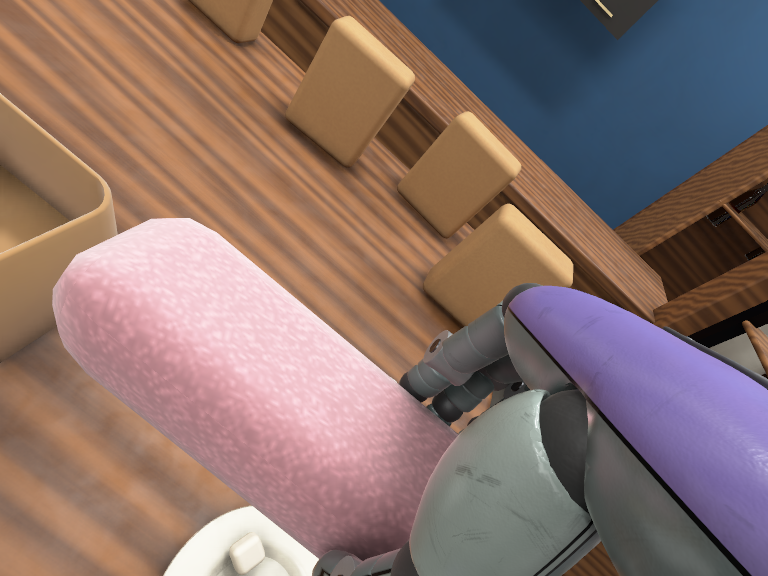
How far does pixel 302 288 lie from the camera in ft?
2.107

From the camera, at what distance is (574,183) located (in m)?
2.819

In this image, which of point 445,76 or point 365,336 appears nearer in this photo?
point 365,336

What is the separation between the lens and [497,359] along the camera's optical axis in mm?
147

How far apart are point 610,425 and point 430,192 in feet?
2.897

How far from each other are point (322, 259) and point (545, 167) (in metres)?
1.525

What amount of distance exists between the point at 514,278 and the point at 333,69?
495 millimetres

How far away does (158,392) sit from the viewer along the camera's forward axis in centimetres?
12.9

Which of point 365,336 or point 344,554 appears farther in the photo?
point 365,336

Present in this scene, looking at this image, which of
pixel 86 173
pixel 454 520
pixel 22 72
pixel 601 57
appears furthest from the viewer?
pixel 601 57

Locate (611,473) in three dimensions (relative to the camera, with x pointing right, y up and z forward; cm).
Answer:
(3.4, -2.7, 6.2)

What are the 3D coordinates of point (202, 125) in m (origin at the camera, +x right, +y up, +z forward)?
(-0.305, 0.273, 0.709)

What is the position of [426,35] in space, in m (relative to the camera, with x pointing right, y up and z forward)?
(0.268, 1.589, 2.652)

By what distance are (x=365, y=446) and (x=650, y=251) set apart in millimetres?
2662

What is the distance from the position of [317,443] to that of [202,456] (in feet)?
0.141

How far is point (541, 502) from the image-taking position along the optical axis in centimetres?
7.2

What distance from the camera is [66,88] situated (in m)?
0.591

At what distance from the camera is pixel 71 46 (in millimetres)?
637

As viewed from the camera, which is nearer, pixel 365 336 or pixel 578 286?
pixel 365 336

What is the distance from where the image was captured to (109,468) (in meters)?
0.390

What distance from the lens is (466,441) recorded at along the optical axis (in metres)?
0.085

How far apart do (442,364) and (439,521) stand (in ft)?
0.254

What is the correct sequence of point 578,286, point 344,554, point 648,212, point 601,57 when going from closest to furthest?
1. point 344,554
2. point 578,286
3. point 648,212
4. point 601,57
